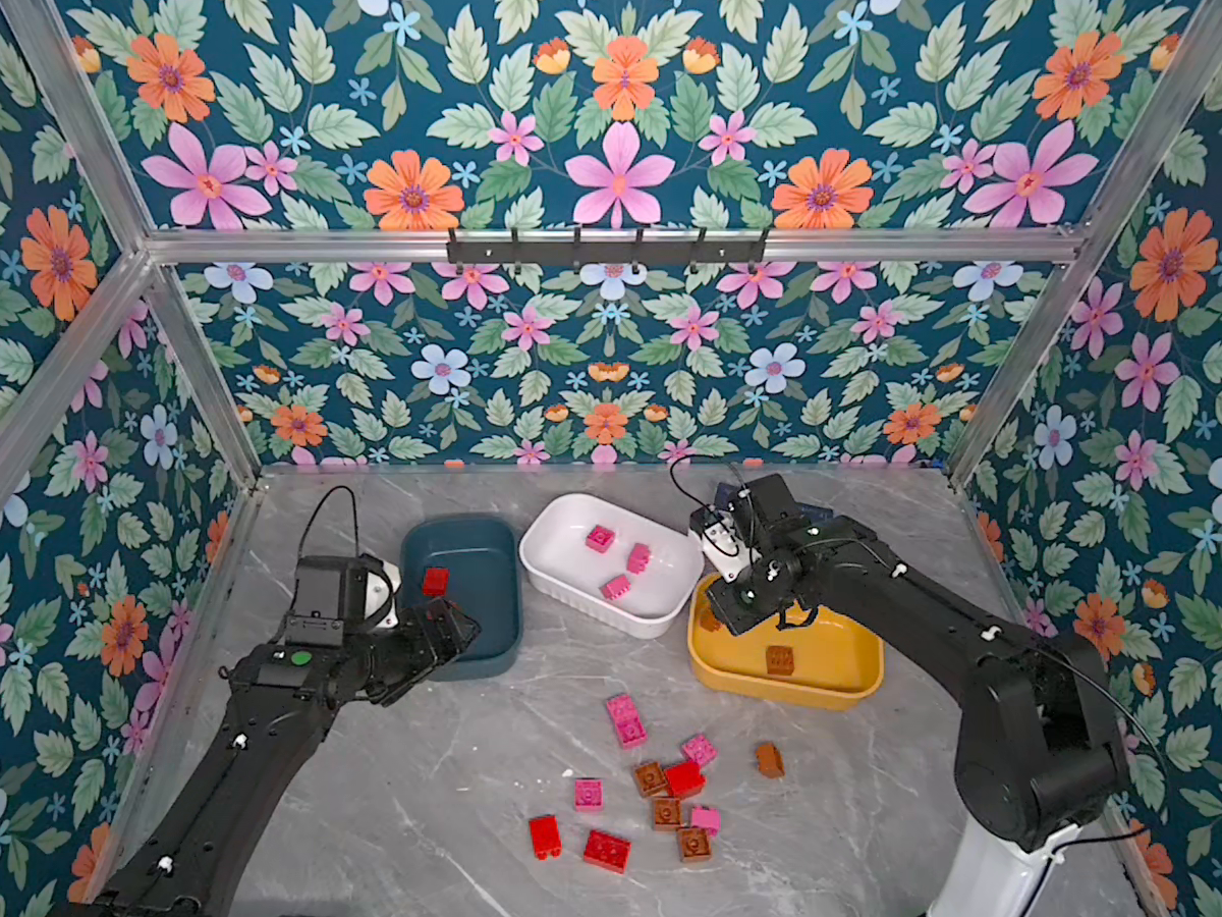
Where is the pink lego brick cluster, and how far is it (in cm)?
(589, 793), 86.7 cm
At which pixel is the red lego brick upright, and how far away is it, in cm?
(545, 831), 85.4 cm
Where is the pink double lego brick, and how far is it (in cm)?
(629, 725), 92.5 cm
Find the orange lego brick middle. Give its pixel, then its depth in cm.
(665, 814), 85.7 cm
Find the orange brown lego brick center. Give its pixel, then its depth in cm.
(651, 778), 88.7 cm
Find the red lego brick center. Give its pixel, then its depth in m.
(684, 781), 0.879 m
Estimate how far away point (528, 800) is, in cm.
88.5
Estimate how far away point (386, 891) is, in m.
0.825
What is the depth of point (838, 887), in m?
0.824
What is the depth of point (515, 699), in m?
0.969
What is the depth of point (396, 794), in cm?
89.1
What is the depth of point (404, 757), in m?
0.920
